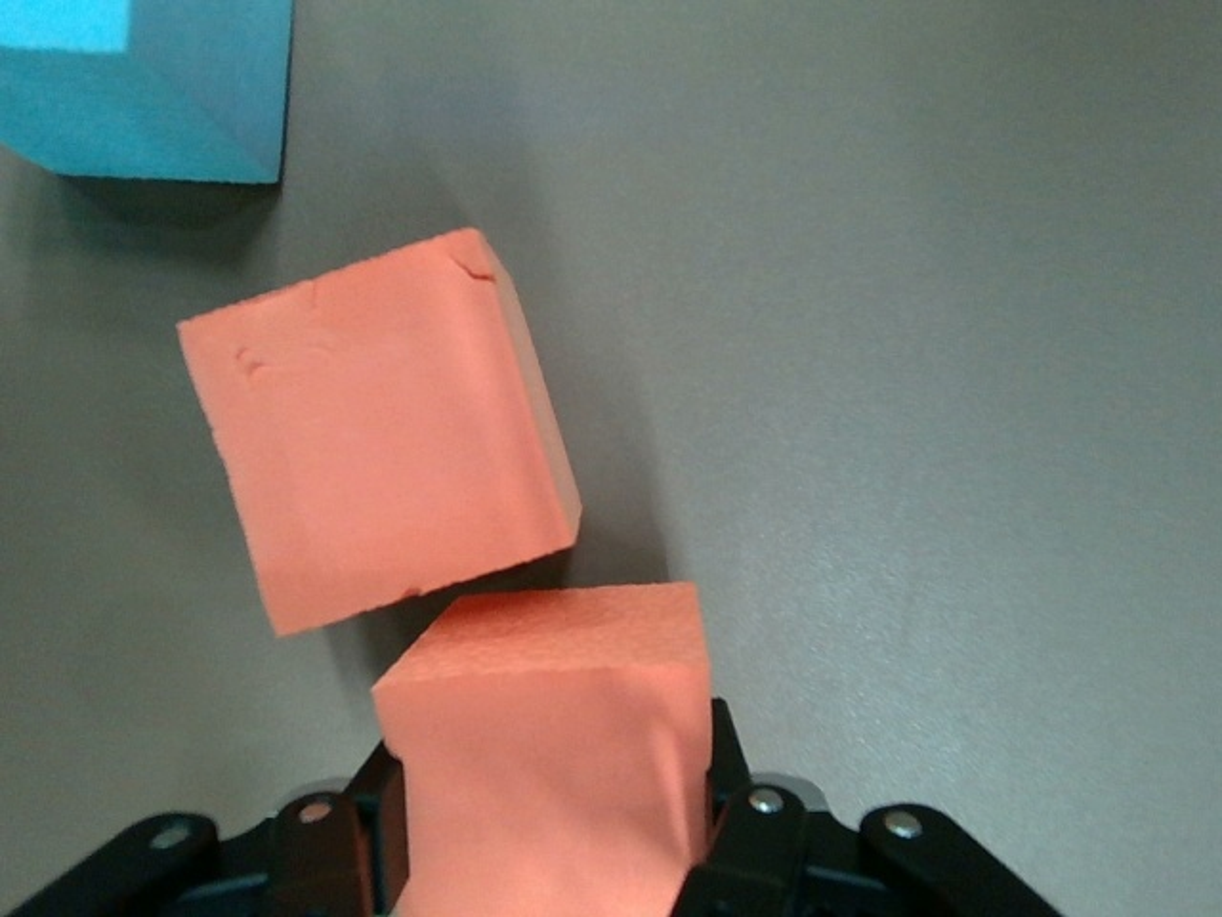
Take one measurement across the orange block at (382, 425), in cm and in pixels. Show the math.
True size ≈ 6.0 cm
Edges: (334, 274), (434, 587)
Size in pixels = √((434 − 334)² + (587 − 274)²) = 329 px
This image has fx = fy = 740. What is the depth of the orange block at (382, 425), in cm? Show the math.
Depth = focal length × true size ÷ size in pixels = 740 × 6.0 ÷ 329 = 13.5 cm
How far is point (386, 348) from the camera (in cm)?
13.4
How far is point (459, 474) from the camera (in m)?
0.135
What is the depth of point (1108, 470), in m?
0.192
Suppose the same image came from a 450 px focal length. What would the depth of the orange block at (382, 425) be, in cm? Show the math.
Depth = focal length × true size ÷ size in pixels = 450 × 6.0 ÷ 329 = 8.2 cm
